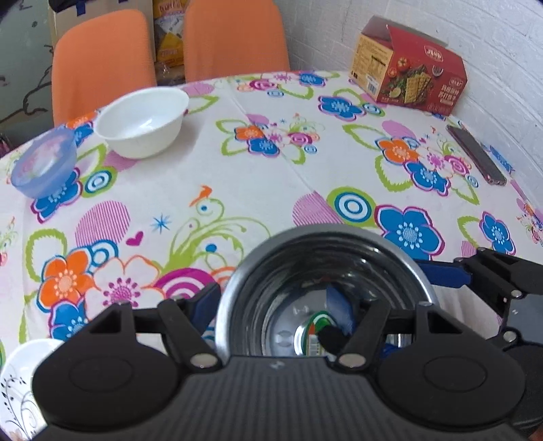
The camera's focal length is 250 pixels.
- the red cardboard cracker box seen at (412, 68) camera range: 14 inches
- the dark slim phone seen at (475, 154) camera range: 14 inches
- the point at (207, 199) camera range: 9 inches
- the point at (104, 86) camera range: 21 inches
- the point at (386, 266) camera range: 6 inches
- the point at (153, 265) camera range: 7 inches
